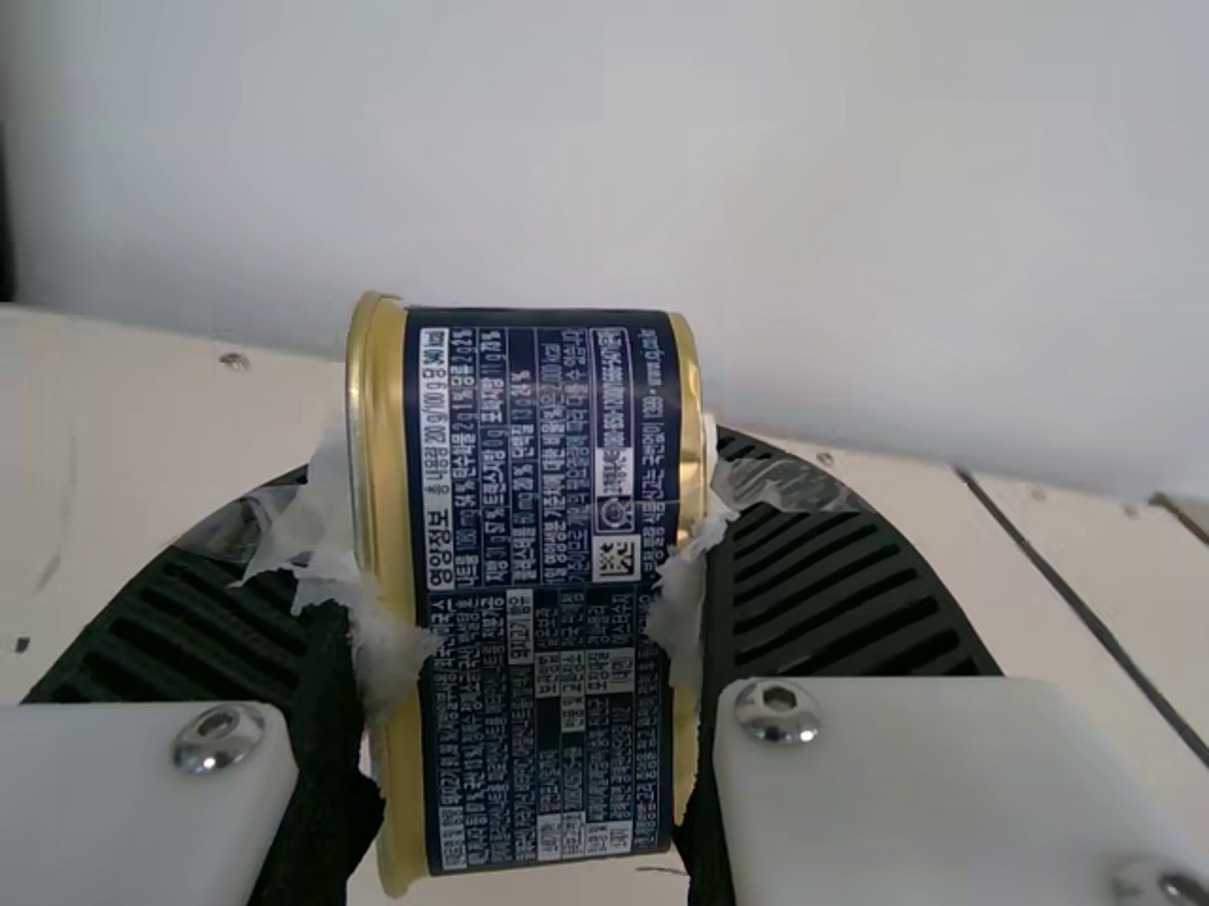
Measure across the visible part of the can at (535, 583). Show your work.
Actual size ≈ 8.2 cm
Opposite edges: (518, 310), (554, 862)
Size in pixels = √((554 - 518)² + (862 - 310)²) = 553 px
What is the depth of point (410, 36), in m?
0.38
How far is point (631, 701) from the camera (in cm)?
10.7
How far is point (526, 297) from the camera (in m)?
0.48
